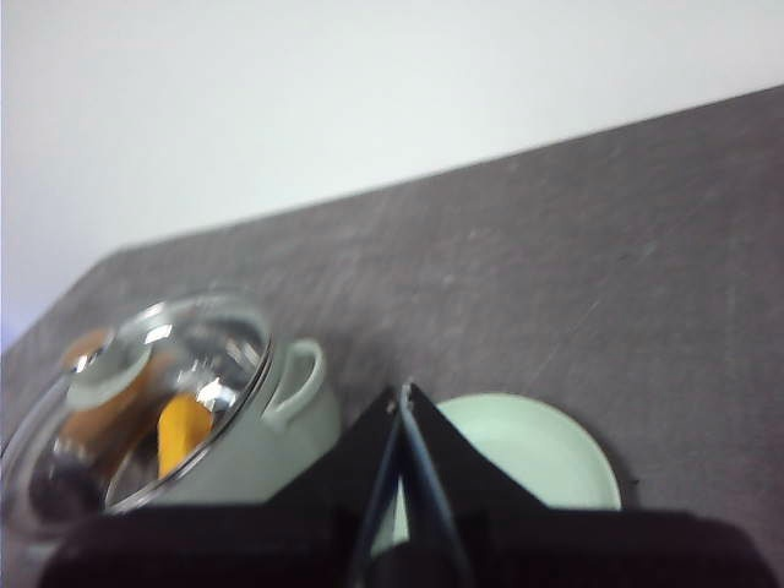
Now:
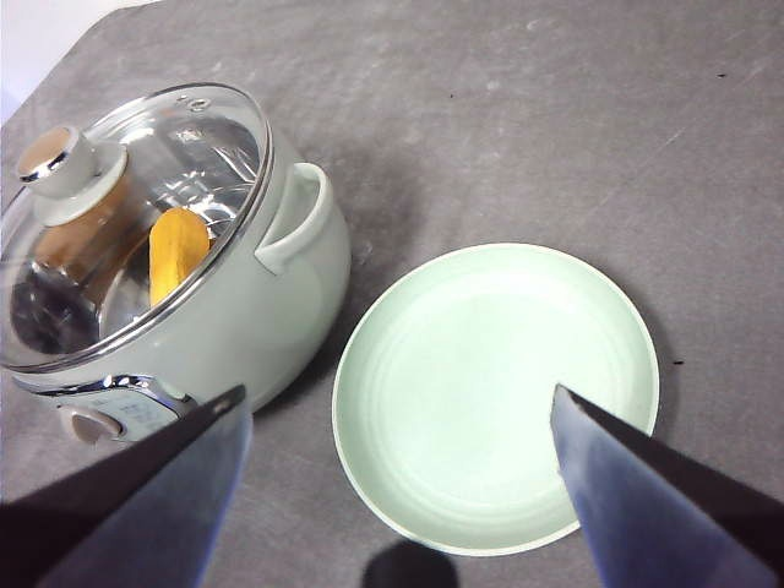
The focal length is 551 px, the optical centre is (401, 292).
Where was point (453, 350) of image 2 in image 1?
hidden
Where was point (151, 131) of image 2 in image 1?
[170, 330]
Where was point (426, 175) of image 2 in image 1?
[401, 352]
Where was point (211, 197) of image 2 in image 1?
[214, 384]
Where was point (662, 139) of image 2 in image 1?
[587, 306]
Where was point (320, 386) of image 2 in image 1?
hidden
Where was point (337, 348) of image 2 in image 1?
hidden
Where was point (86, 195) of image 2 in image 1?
[114, 384]
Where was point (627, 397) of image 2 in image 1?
hidden
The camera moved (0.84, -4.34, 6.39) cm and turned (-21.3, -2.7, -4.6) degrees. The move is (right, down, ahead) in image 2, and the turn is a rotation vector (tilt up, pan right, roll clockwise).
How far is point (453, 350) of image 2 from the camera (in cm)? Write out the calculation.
Match in image 1: hidden, so can't triangulate
Estimated depth ≈ 37.8 cm
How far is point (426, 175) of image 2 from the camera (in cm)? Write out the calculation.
Match in image 1: (401, 352)
Lens distortion: small
Without the rotation = (401, 352) rotated by (21.3, 2.7, 4.6) degrees = (431, 145)
Shift in y = 145 - 175 = -30 px
Pixels from centre = 145 - 292 = -147 px
Depth = (focal length * move down - pixels from centre * move ahead) / shift = (551 * (-4.34) - (-147) * 6.39) / (-30) = (-2391.34 - (-939.33)) / (-30) = -1452.01 / (-30) = 48.4 cm
